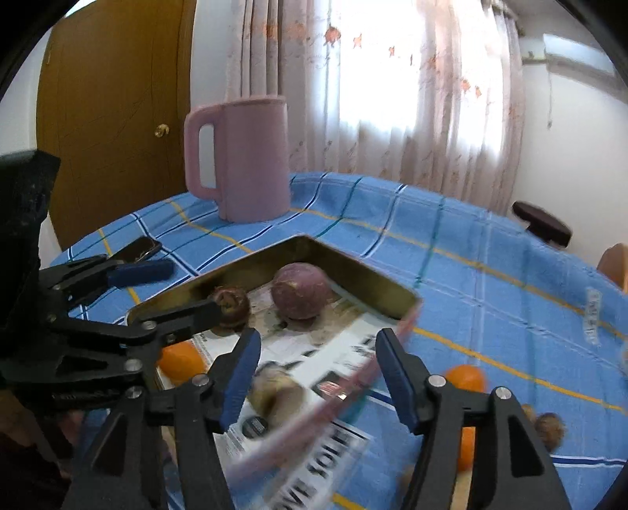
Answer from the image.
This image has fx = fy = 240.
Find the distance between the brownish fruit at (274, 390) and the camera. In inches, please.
Around 4.9 inches.
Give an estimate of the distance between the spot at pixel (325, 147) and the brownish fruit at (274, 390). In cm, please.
The distance is about 105.3 centimetres.
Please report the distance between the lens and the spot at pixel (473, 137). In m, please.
Somewhere near 1.277 metres.
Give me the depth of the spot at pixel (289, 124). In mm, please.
The camera is 884 millimetres from the spot at pixel (289, 124).
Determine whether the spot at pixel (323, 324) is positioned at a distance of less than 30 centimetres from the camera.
yes
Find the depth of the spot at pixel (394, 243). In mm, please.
337 millimetres or so.
